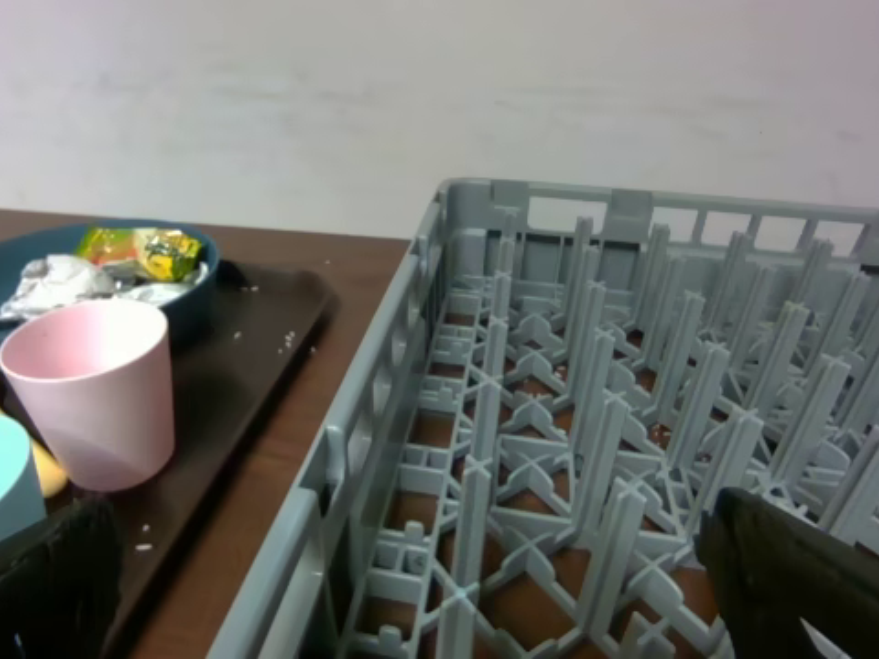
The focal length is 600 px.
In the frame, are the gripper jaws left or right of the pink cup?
right

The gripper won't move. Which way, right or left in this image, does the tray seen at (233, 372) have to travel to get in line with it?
right

